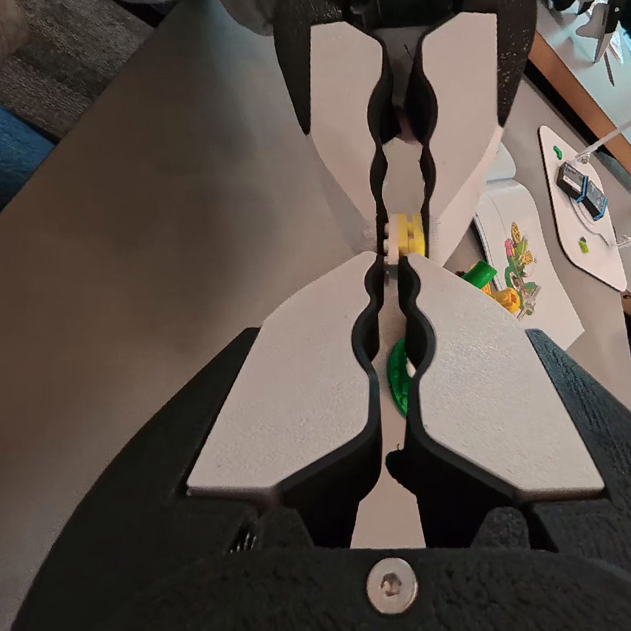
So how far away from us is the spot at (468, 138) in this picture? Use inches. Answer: 5.2 in
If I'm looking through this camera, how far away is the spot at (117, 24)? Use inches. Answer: 43.8 in
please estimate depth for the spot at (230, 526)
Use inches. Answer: 2.6 in
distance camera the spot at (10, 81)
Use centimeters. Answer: 96.2 cm
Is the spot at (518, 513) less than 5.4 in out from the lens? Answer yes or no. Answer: Yes
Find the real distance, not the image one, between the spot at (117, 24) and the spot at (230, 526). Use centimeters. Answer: 135.9 cm
